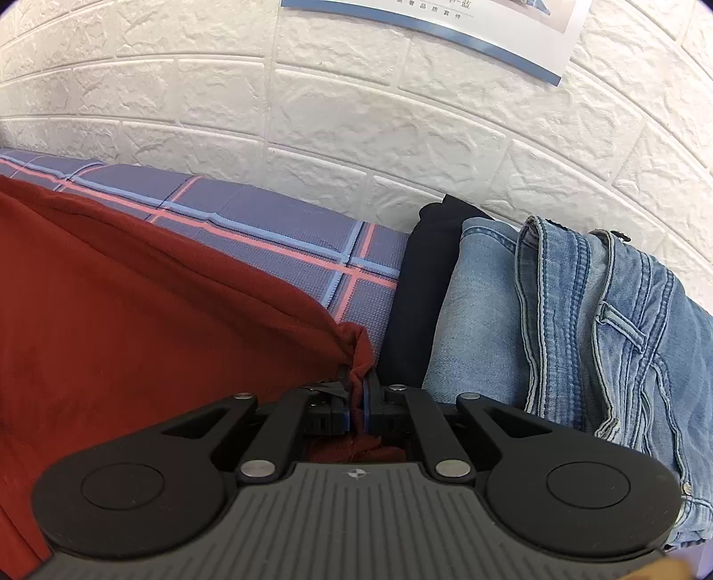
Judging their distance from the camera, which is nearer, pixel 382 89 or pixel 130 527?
pixel 130 527

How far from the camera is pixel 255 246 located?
0.617 feet

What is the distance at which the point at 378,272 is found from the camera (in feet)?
0.630

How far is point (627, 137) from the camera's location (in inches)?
5.67

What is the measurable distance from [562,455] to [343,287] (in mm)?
141

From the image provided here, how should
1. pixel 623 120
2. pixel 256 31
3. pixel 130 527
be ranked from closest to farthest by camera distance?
pixel 130 527
pixel 623 120
pixel 256 31

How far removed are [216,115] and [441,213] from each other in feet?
0.618

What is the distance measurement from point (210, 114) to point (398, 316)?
0.698 ft

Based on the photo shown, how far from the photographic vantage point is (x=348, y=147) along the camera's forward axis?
0.213m

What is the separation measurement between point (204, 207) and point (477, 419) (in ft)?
0.686

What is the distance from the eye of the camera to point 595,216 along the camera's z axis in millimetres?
190

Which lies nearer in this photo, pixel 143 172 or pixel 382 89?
pixel 382 89

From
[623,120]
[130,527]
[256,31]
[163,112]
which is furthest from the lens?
[163,112]

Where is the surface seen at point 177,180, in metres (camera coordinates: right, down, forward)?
(-0.146, -0.090, 0.221)

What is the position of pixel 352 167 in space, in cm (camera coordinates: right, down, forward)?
(-0.8, -9.1, 22.4)

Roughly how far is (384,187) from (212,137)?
14.9 centimetres

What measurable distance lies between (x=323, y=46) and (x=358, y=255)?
0.138m

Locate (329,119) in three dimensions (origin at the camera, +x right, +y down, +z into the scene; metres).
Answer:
(-0.023, -0.119, 0.202)

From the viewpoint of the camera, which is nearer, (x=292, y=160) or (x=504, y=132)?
(x=504, y=132)

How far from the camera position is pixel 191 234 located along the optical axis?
0.185 m

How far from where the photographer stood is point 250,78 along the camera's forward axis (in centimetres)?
19.0

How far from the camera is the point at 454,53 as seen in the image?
151mm

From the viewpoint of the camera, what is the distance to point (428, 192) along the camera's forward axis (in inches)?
8.71
